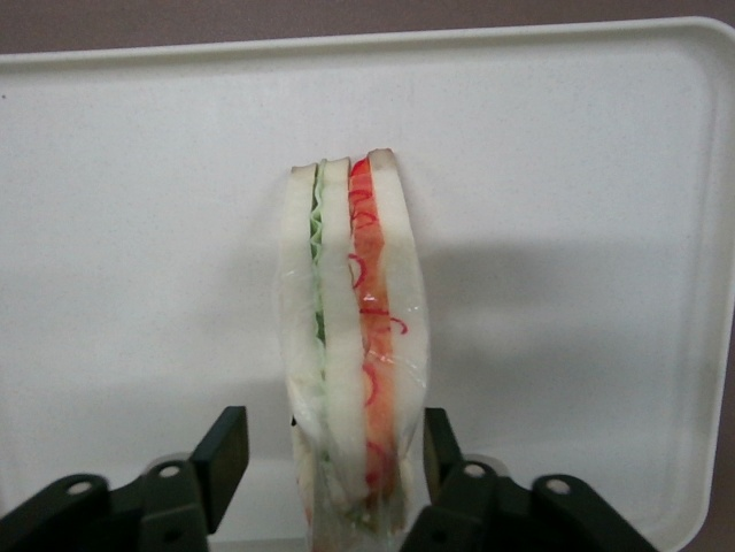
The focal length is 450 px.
Tell me if the spot at pixel (233, 531) is beyond 5 in from the camera. (Y/N) Answer: Y.
Give me the range from the camera to the spot at pixel (706, 512). Reply in plain English. Answer: Relative to the camera, the spot at pixel (706, 512) sits at a depth of 9.4 in.
For the spot at pixel (551, 490) and the spot at pixel (555, 128), which is farther from the camera? Reply in plain English. Answer: Of the spot at pixel (551, 490) and the spot at pixel (555, 128), the one with the larger depth is the spot at pixel (555, 128).
Is the spot at pixel (532, 75) nearer the camera than the spot at pixel (617, 498) is? (Y/N) Answer: Y.
